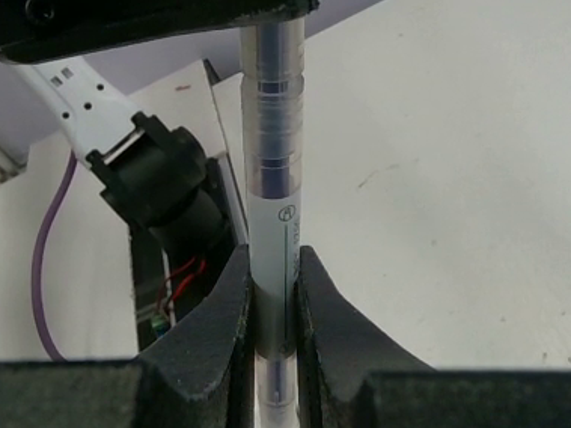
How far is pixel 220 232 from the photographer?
1.830 ft

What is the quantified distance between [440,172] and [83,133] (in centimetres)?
30.3

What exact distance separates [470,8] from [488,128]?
18.6cm

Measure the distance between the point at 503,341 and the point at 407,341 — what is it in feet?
0.22

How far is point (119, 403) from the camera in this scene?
0.110 ft

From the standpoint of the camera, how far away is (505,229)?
0.47 metres

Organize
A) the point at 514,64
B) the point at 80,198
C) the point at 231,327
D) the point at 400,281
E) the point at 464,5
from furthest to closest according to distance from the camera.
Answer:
the point at 80,198
the point at 464,5
the point at 514,64
the point at 400,281
the point at 231,327

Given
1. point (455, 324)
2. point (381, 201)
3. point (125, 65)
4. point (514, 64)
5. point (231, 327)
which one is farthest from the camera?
point (125, 65)

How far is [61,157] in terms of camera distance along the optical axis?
75.4 centimetres

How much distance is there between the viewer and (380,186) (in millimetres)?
544

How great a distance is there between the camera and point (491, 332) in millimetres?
425

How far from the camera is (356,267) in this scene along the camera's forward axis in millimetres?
501

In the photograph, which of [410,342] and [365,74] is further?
[365,74]

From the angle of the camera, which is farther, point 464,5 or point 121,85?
point 121,85

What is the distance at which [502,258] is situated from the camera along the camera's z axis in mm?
455

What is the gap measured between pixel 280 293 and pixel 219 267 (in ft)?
1.41

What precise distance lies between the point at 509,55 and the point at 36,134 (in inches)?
23.48

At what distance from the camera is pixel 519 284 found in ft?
1.44

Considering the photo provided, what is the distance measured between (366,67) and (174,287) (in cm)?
31.6

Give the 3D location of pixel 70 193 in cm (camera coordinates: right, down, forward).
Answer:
(-25.9, -2.5, 71.0)

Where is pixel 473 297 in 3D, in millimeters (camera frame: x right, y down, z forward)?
(140, 62, 445)

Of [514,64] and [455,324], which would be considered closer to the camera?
[455,324]

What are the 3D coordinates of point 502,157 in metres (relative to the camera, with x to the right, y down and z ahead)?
(0.188, -0.049, 0.510)
